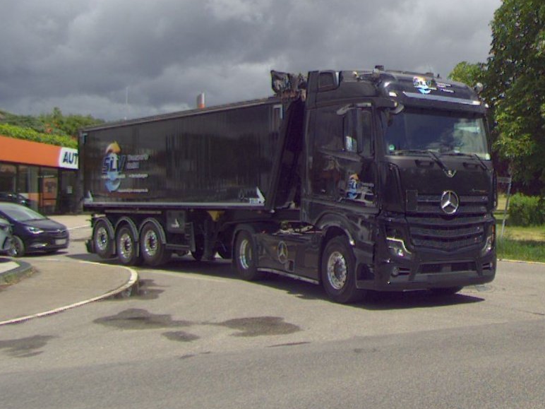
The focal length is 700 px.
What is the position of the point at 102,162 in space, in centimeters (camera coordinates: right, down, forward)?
(-439, -105, 1915)

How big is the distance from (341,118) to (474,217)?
267 cm

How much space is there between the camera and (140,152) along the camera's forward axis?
17547 mm

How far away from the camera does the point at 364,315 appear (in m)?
9.45

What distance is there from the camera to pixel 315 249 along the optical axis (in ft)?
38.7

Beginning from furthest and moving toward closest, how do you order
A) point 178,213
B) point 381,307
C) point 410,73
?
point 178,213, point 410,73, point 381,307

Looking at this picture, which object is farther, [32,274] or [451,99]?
[32,274]

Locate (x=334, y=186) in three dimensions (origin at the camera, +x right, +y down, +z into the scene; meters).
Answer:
(1.01, -0.27, 11.24)

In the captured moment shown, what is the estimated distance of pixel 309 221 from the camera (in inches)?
574

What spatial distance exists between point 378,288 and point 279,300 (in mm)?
2079

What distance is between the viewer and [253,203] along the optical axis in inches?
557

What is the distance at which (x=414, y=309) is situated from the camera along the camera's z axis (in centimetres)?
995

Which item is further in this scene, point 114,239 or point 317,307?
point 114,239

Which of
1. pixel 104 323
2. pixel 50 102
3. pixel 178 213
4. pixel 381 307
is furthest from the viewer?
pixel 50 102

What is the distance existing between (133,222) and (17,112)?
3652 centimetres

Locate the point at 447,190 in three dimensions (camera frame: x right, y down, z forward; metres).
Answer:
(2.82, -0.21, 10.91)

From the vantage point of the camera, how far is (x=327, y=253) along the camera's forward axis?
11360 millimetres

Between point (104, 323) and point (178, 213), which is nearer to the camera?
point (104, 323)

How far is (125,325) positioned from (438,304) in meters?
4.51

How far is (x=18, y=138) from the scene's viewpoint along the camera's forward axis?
1598 inches

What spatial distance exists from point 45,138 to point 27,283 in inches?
1269

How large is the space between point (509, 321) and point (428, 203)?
2.39 metres

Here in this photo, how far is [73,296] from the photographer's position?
38.6 ft
